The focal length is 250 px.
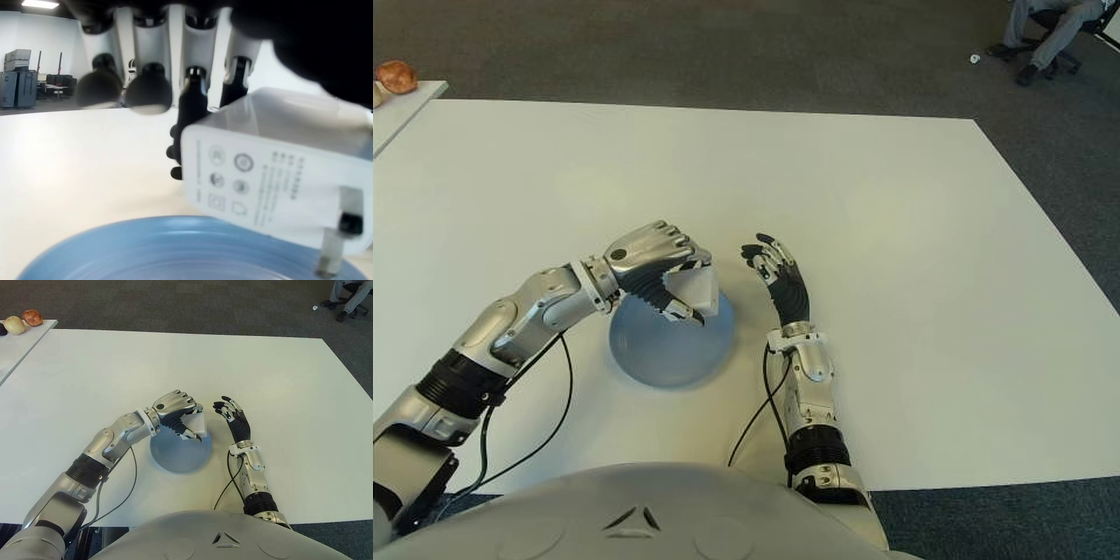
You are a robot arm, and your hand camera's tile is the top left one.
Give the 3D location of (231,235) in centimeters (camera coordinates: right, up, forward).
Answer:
(2.8, -5.7, 14.4)

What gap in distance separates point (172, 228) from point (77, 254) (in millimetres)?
59

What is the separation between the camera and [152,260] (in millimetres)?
123

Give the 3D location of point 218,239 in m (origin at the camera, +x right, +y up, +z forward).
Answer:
(0.021, -0.059, 0.143)

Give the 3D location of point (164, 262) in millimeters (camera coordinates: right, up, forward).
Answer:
(-12, -66, 125)

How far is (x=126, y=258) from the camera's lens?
117 millimetres

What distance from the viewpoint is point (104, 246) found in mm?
113

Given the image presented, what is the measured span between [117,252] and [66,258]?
30 millimetres

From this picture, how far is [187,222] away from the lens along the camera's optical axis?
0.462 ft

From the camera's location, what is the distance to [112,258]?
11.3 centimetres

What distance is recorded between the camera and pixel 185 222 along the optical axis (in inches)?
5.54

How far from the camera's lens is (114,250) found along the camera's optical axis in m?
0.12

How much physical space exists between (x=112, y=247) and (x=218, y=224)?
0.215 ft

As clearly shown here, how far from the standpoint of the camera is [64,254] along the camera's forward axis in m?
0.10

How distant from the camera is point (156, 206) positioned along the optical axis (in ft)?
0.66
